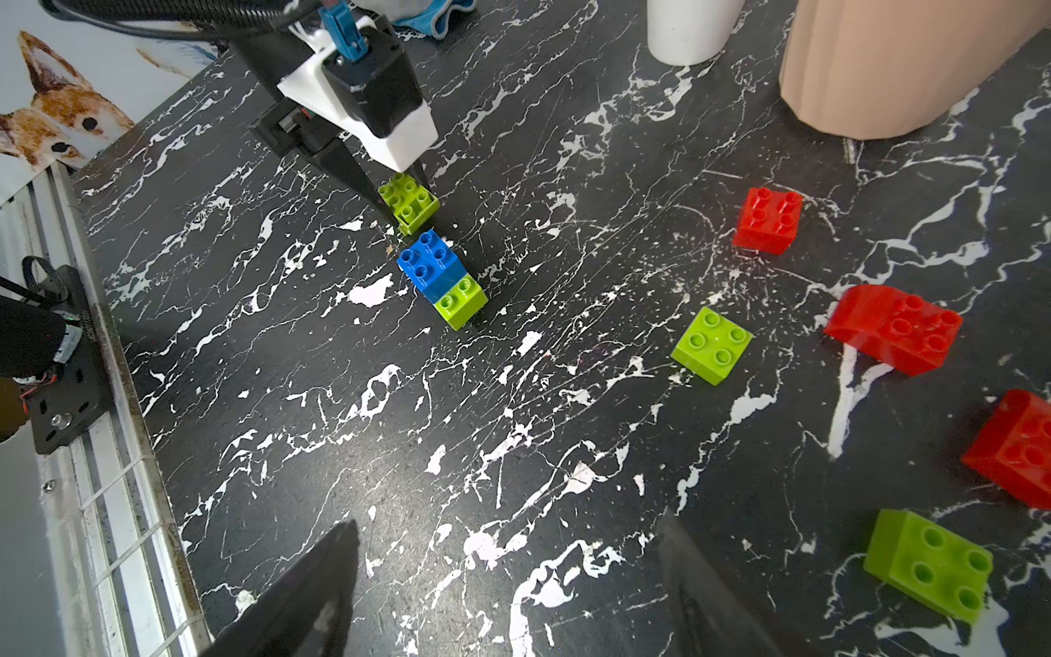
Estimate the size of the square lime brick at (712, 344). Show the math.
Actual size ≈ 3.5 cm
Edges: (694, 372), (728, 320)
Apparent size = √((728 − 694)² + (372 − 320)²) = 62 px
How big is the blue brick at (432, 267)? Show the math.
Actual size ≈ 3.7 cm
Edges: (413, 245), (451, 288)
Apparent size = √((451 − 413)² + (288 − 245)²) = 57 px
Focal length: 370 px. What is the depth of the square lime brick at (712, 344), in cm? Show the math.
Distance = focal length × actual size ÷ apparent size = 370 × 3.5 ÷ 62 = 20.9 cm
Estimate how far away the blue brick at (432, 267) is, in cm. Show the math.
Distance = focal length × actual size ÷ apparent size = 370 × 3.7 ÷ 57 = 24.0 cm
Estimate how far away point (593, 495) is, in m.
0.225
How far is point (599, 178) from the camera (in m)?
0.302
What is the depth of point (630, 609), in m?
0.202
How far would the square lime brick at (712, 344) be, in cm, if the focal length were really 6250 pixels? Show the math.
Distance = focal length × actual size ÷ apparent size = 6250 × 3.5 ÷ 62 = 352.8 cm
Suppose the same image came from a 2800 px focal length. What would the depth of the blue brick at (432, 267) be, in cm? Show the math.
Distance = focal length × actual size ÷ apparent size = 2800 × 3.7 ÷ 57 = 181.8 cm
